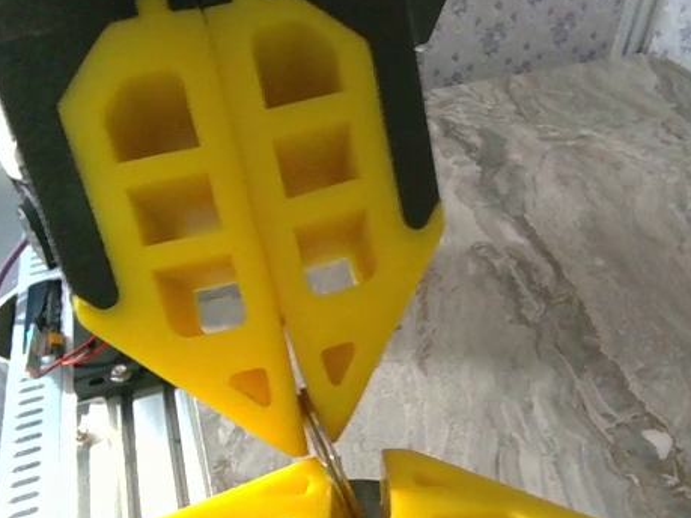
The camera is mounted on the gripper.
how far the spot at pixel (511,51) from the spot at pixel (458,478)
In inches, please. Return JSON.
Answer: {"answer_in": 34.1}
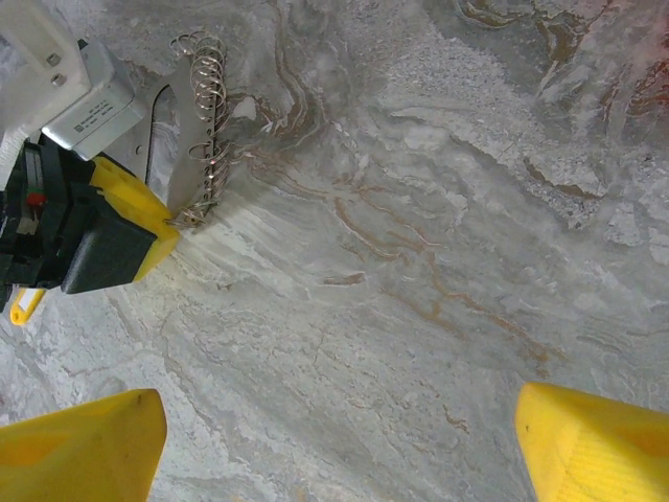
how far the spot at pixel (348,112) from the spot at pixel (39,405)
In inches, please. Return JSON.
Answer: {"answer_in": 11.8}
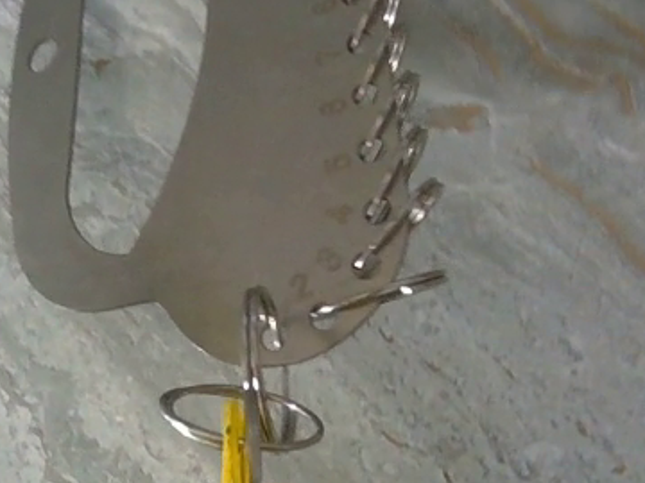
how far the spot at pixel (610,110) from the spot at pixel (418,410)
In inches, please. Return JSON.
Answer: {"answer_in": 2.7}
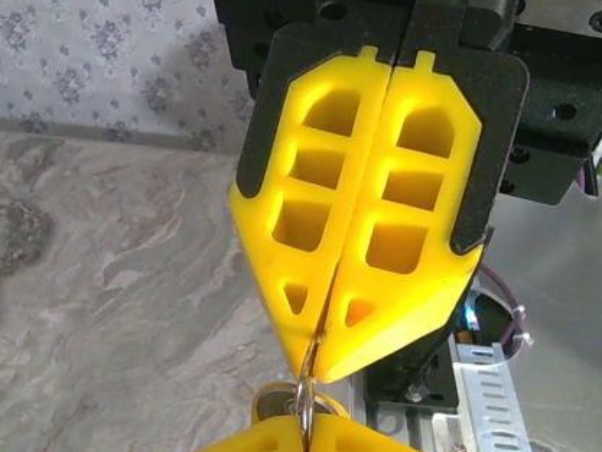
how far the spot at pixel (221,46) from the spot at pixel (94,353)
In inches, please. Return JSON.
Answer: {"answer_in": 16.3}
